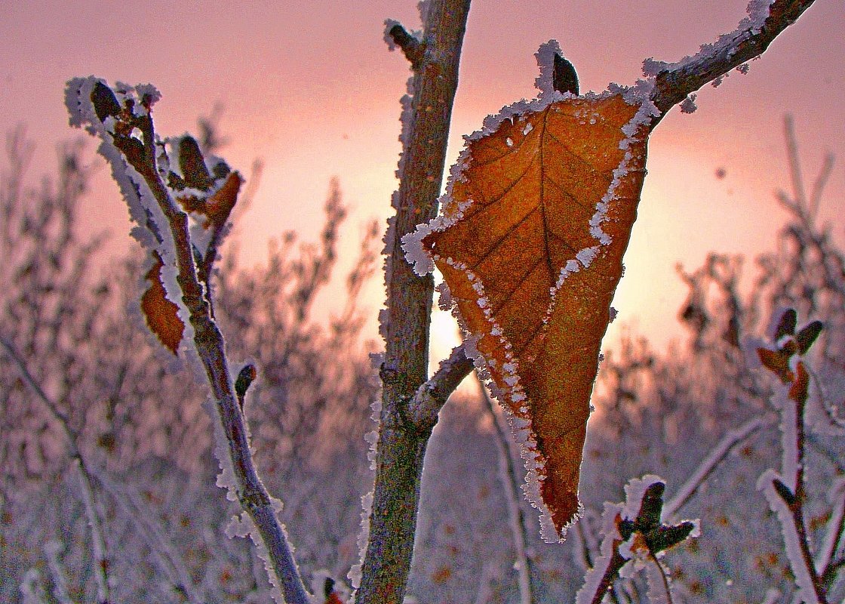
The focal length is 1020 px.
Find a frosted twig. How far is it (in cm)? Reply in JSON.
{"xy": [793, 454], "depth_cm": 18.1}
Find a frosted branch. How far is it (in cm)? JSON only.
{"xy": [153, 538], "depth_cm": 23.4}
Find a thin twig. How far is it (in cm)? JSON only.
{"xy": [511, 500], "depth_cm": 19.1}
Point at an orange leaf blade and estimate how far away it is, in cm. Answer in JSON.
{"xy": [161, 309], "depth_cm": 14.7}
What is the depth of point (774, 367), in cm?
18.0
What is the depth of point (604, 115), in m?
0.118
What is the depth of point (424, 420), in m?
0.136
